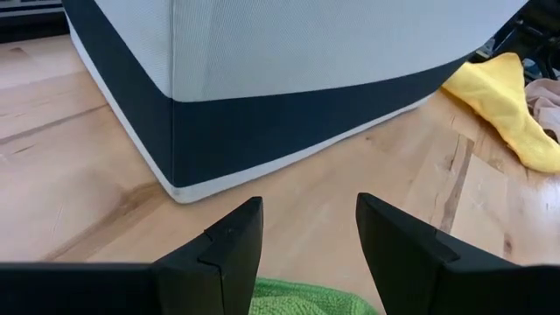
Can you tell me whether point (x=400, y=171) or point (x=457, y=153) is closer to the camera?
For point (x=400, y=171) versus point (x=457, y=153), closer to the camera is point (x=400, y=171).
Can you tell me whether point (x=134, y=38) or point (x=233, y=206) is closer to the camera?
For point (x=134, y=38) versus point (x=233, y=206), closer to the camera is point (x=134, y=38).
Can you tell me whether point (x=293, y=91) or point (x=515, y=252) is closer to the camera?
For point (x=293, y=91) versus point (x=515, y=252), closer to the camera is point (x=293, y=91).
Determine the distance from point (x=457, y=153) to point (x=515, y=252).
Straight-line distance, point (x=457, y=153) to point (x=515, y=252): 12 centimetres.
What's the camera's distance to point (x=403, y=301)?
Point (x=403, y=301) sits 7 centimetres from the camera.
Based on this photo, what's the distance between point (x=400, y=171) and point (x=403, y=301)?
The Euclidean distance from point (x=400, y=171) to point (x=403, y=301) measures 21 centimetres.
